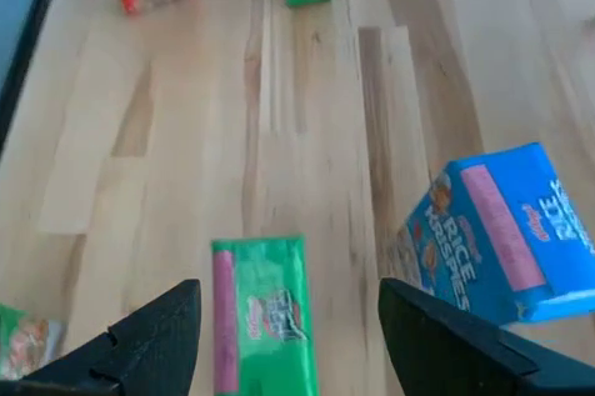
How much reach is still needed along the approach axis to get level with the blue box @ [494, 249] (inches)? Digits only. Answer: 2
From the wrist camera view, is the blue box @ [494, 249] on the gripper's left side? Write 1 for yes and 0 for no. Answer: 0
